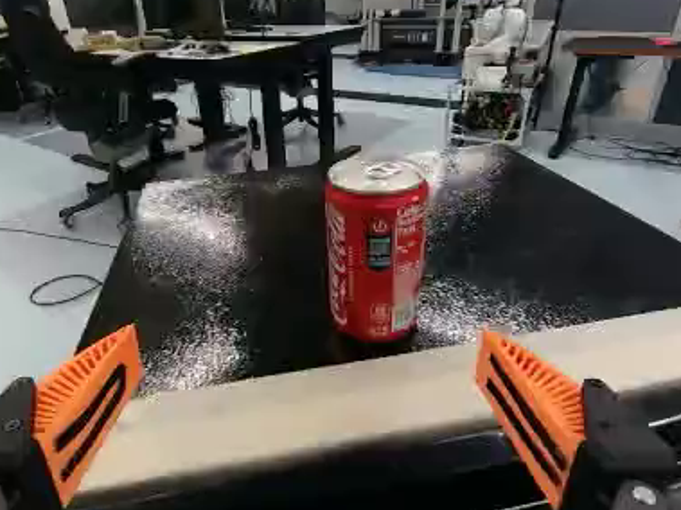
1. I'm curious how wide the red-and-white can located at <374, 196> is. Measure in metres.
Roughly 0.055 metres.
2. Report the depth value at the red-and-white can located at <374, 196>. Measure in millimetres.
Approximately 228 millimetres.
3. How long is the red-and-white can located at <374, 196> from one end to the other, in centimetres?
11.0 centimetres, roughly.
